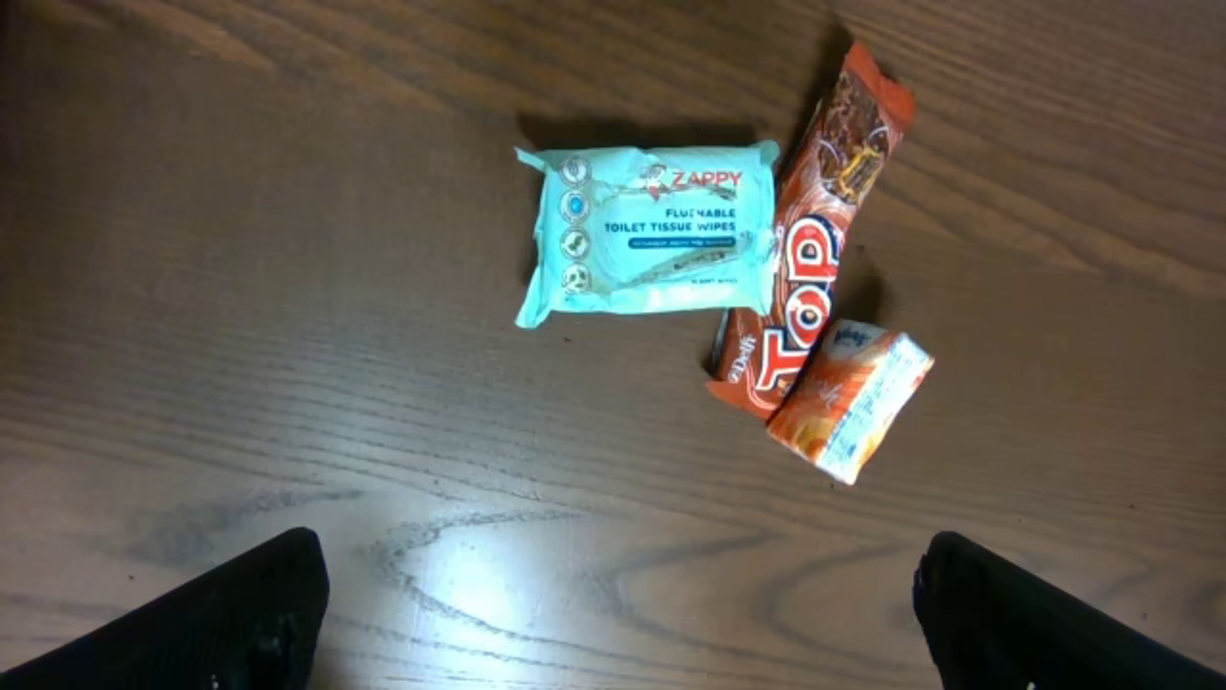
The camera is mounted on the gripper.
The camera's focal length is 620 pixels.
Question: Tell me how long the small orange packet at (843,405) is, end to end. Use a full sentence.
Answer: End to end, the small orange packet at (843,405) spans about 6.9 centimeters.

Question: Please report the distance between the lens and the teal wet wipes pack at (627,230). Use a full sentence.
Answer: Relative to the camera, the teal wet wipes pack at (627,230) sits at a depth of 27.2 centimeters.

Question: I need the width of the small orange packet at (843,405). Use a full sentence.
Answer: The small orange packet at (843,405) is roughly 4.6 centimeters across.

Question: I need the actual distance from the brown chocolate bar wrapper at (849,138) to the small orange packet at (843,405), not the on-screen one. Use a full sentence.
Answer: A string stretched from the brown chocolate bar wrapper at (849,138) to the small orange packet at (843,405) would measure 12.4 centimeters.

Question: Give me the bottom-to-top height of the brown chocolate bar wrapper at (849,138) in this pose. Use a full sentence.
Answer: The brown chocolate bar wrapper at (849,138) stands 2.9 centimeters high.

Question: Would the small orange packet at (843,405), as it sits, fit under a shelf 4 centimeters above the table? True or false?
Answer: false

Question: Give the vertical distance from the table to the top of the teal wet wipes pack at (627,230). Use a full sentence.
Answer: Measured up from the table, the highest point of the teal wet wipes pack at (627,230) is at 3.6 centimeters.

